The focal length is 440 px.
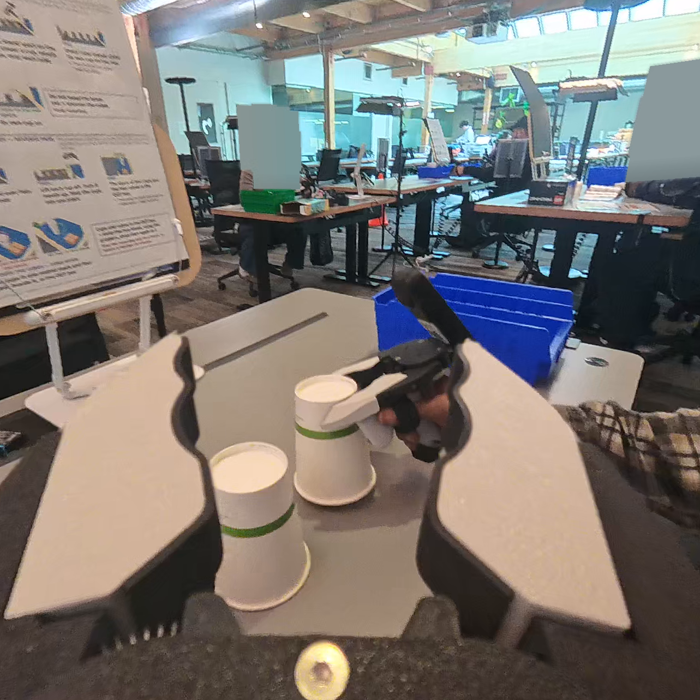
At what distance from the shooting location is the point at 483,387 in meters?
0.105

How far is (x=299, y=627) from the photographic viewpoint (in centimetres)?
32.6

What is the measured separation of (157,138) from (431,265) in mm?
3927

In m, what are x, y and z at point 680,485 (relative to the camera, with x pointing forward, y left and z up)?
(0.403, -0.292, -0.124)

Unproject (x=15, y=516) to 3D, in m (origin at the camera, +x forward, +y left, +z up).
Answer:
(0.066, 0.054, -0.027)

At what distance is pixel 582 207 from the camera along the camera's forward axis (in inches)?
71.92

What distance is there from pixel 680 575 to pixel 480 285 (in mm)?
839

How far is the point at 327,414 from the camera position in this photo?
1.340 feet

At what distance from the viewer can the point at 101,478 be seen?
7.3 centimetres

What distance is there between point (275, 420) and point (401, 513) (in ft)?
0.741

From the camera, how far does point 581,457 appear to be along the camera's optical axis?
8.6 centimetres

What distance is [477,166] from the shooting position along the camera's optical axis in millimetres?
4518

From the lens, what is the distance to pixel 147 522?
0.218 ft

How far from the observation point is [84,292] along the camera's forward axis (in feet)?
1.827

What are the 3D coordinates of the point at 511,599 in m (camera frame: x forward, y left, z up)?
(0.061, -0.022, -0.036)
